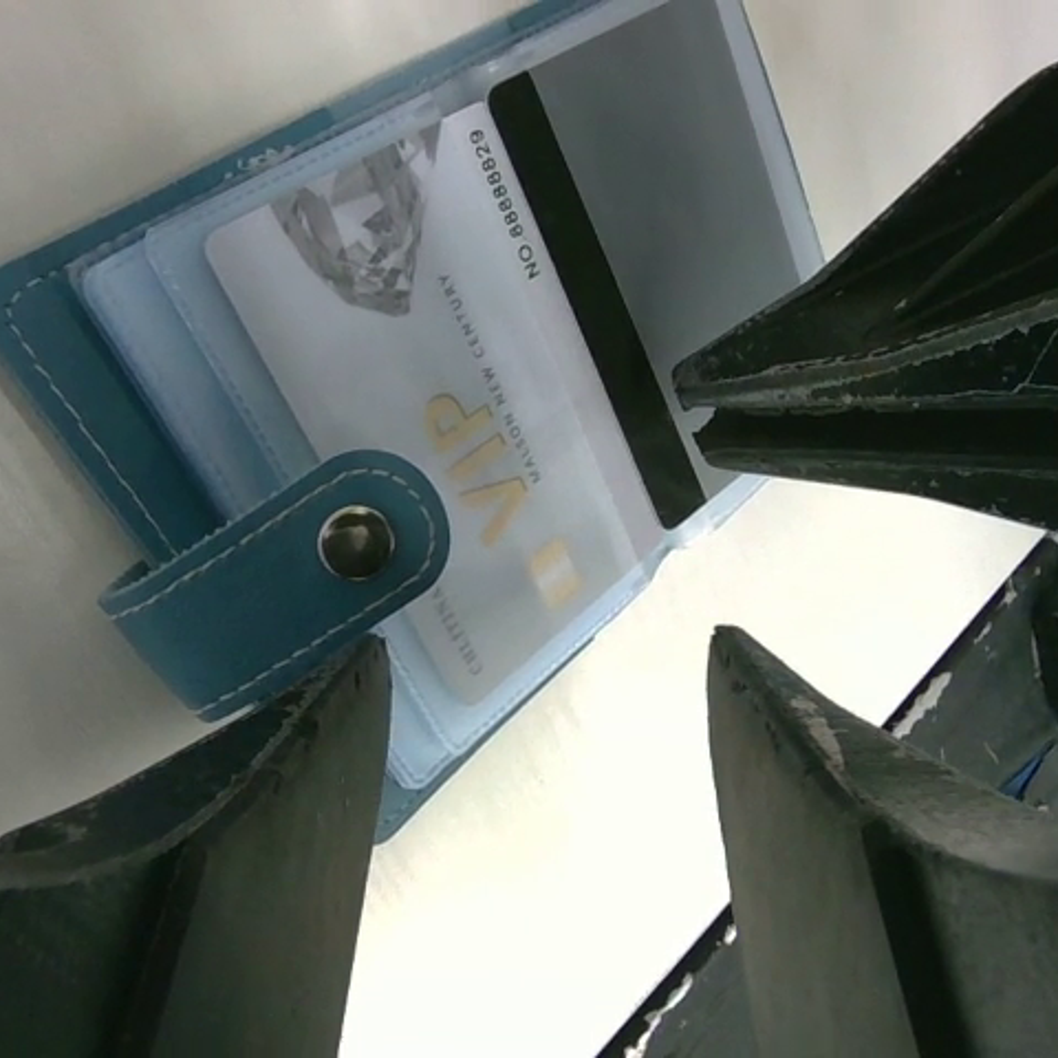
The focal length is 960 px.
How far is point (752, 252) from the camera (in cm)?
18.9
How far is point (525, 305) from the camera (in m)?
0.156
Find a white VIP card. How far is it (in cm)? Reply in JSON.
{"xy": [389, 274], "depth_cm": 14.0}
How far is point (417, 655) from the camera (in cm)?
15.1
